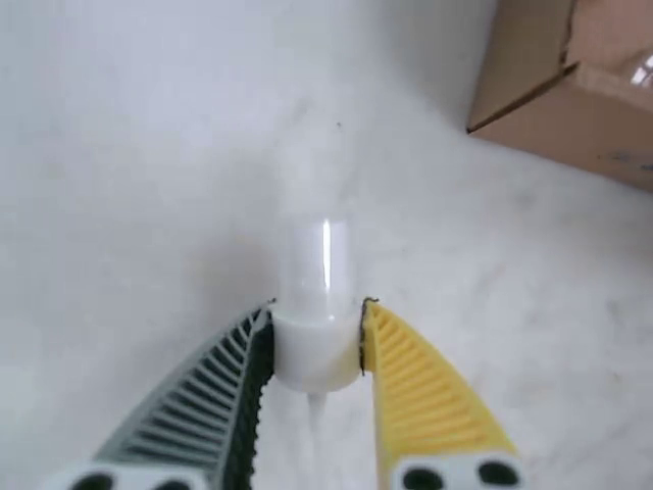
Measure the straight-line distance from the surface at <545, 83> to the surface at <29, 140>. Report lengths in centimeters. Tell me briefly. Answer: Around 14.9 centimeters.
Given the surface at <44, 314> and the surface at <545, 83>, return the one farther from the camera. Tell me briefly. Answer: The surface at <44, 314>, I'd say.
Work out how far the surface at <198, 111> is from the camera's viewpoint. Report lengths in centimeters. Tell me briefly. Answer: Somewhere near 15.2 centimeters.
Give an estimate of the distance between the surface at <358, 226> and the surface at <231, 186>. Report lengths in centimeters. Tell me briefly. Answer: About 4.4 centimeters.
